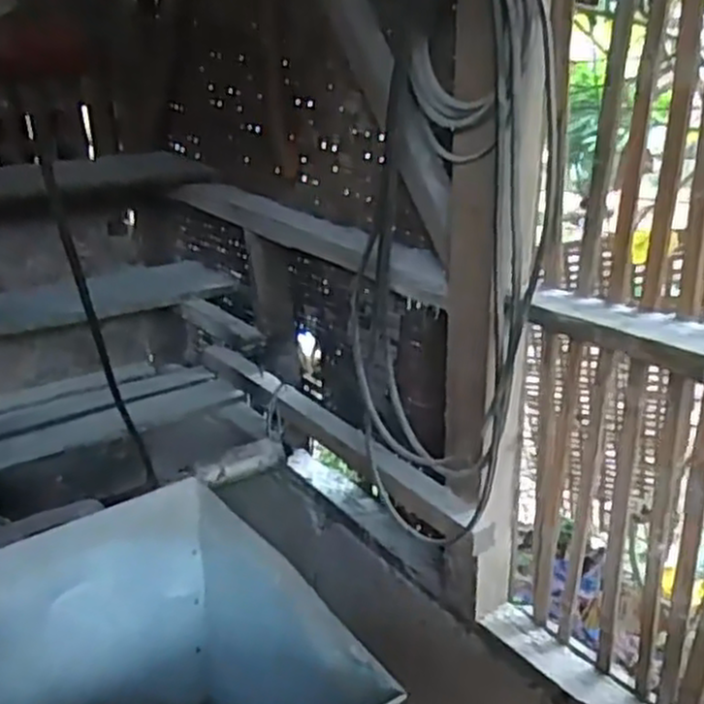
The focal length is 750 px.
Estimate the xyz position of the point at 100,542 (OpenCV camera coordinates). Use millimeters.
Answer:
(-196, 148, 570)

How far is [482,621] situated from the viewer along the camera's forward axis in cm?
135.3

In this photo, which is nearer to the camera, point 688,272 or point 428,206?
point 688,272

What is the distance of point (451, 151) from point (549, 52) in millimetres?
195

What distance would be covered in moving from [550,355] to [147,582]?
741mm

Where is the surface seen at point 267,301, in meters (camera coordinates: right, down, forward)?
(-0.185, -0.110, 1.636)

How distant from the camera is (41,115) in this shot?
5.854 feet

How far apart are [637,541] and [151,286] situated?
150.1cm

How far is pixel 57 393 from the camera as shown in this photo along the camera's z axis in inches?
82.57

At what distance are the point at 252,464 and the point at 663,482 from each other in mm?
864

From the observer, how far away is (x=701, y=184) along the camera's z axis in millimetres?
899

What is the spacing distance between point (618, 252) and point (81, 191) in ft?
4.555

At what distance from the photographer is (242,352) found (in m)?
1.661

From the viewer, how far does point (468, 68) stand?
99.8cm

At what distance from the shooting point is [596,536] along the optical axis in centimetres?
118.9

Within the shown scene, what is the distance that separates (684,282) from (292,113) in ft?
2.583

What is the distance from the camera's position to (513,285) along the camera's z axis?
992 millimetres

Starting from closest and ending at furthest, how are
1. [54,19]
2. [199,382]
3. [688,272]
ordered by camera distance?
1. [54,19]
2. [688,272]
3. [199,382]

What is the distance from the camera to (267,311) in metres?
1.652

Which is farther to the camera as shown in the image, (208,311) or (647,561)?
(208,311)

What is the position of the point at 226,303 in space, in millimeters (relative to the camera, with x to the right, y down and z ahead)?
(-323, -124, 1924)

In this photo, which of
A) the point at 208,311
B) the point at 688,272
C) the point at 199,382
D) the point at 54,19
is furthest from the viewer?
the point at 199,382

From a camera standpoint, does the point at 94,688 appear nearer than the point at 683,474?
Yes
